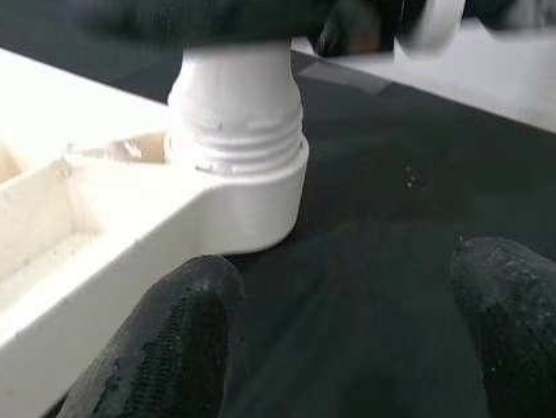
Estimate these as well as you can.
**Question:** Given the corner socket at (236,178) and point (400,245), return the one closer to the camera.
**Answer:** the corner socket at (236,178)

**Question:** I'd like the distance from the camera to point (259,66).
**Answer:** about 7.5 inches

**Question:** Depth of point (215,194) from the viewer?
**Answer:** about 8.2 inches

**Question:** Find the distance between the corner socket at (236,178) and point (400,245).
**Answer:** about 3.7 inches

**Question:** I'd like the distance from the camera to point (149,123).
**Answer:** about 9.2 inches

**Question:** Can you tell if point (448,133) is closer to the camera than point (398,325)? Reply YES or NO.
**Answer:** NO

